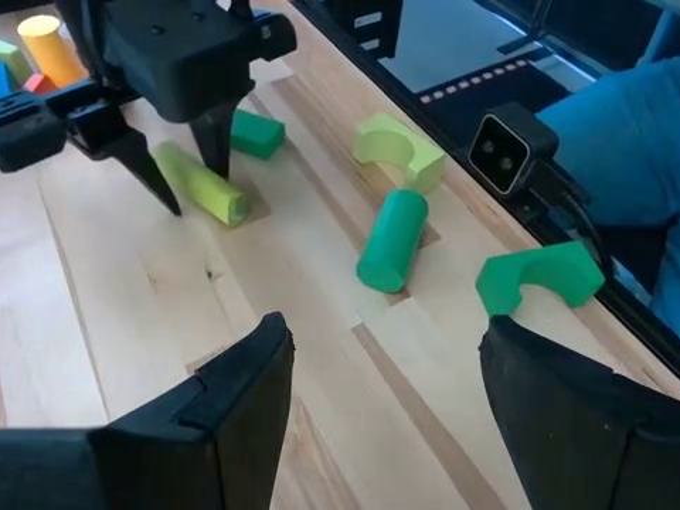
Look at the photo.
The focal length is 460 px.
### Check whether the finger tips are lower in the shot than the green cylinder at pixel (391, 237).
yes

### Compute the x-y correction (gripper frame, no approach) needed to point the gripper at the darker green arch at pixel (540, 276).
right 10.6 cm; down 4.7 cm

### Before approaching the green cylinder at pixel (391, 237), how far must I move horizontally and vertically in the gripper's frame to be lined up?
right 1.8 cm; down 2.4 cm

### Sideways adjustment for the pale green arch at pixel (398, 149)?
right 2.9 cm

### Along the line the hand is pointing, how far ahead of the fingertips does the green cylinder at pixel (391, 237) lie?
16.1 cm

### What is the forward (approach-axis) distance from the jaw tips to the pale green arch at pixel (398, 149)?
23.6 cm

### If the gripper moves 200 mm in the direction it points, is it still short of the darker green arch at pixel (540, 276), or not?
no

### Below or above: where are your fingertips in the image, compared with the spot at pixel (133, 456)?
above

